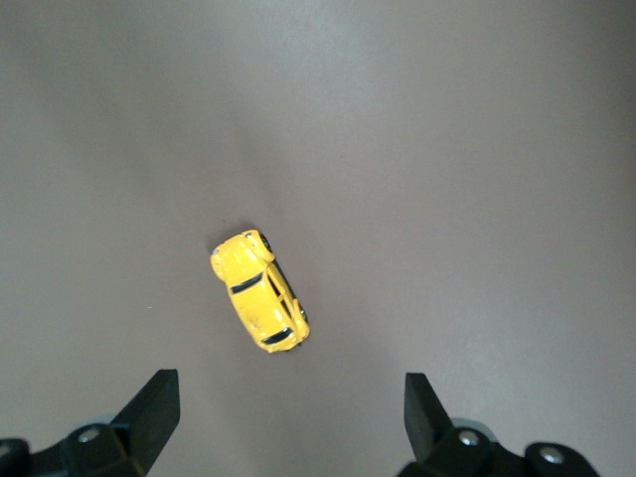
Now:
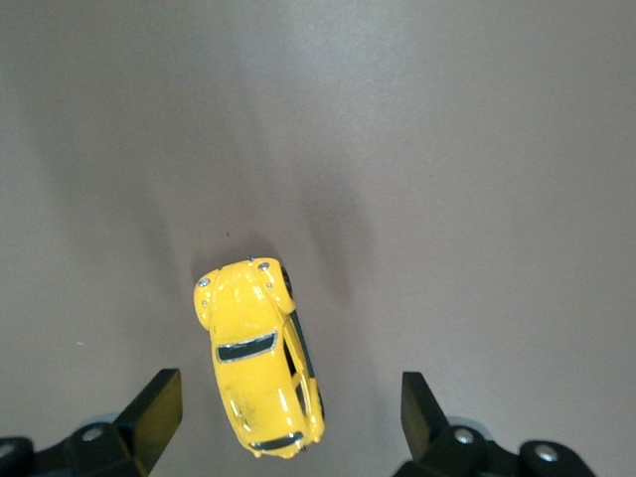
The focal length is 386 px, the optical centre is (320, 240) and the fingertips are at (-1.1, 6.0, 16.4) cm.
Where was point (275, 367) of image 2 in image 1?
[265, 292]
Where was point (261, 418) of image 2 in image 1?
[264, 322]
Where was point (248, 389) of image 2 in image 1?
[252, 306]
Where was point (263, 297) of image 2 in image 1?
[251, 253]
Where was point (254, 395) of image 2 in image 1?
[256, 309]
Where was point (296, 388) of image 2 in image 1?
[281, 302]
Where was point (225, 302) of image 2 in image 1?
[229, 261]
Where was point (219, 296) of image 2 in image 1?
[225, 259]
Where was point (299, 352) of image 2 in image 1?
[281, 282]
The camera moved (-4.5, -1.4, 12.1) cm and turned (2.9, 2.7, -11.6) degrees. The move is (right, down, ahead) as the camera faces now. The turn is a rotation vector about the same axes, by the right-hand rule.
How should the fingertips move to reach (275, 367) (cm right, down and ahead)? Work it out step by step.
In image 1: (265, 292)
Lens distortion: small
Corrected for the turn = (265, 292) rotated by (-2.9, -2.7, 11.6) degrees = (234, 298)
Disparity in y = 298 - 367 = -69 px
Pixels from centre = 298 - 240 = 58 px
Depth = (focal length * move down - pixels from centre * move ahead) / disparity = (386 * (-1.4) - 58 * 12.1) / (-69) = (-540.4 - 701.8) / (-69) = -1242.2 / (-69) = 18.0 cm
Right of the camera = (x - centre x) * depth / focal length = (275 - 320) * 18.0 / 386 = -2.1 cm
Down from the camera = (y - centre y) * depth / focal length = (367 - 240) * 18.0 / 386 = 5.9 cm
Offset = (right, down, depth) - fingertips = (-2.1, 5.9, 18.0) - (-1.1, 6.0, 16.4) = (-1.0, -0.1, 1.6) cm
Between the fingers? no
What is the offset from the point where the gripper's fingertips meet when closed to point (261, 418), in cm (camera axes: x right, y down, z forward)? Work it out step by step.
In image 1: (264, 322)
Lens distortion: small
Corrected for the turn = (264, 322) rotated by (-2.9, -2.7, 11.6) degrees = (227, 328)
Disparity in y = 328 - 418 = -90 px
Pixels from centre = 328 - 240 = 88 px
Depth = (focal length * move down - pixels from centre * move ahead) / disparity = (386 * (-1.4) - 88 * 12.1) / (-90) = (-540.4 - 1064.8) / (-90) = -1605.2 / (-90) = 17.8 cm
Right of the camera = (x - centre x) * depth / focal length = (261 - 320) * 17.8 / 386 = -2.7 cm
Down from the camera = (y - centre y) * depth / focal length = (418 - 240) * 17.8 / 386 = 8.2 cm
Offset = (right, down, depth) - fingertips = (-2.7, 8.2, 17.8) - (-1.1, 6.0, 16.4) = (-1.6, 2.2, 1.4) cm
Between the fingers? no
